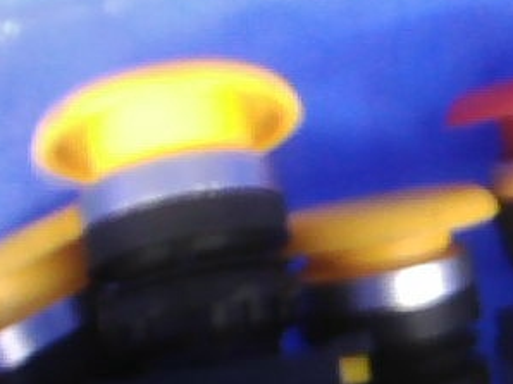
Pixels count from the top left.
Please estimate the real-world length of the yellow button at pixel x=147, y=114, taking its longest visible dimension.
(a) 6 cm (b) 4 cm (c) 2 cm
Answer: (b)
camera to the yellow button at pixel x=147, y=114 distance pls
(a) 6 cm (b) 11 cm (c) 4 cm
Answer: (b)
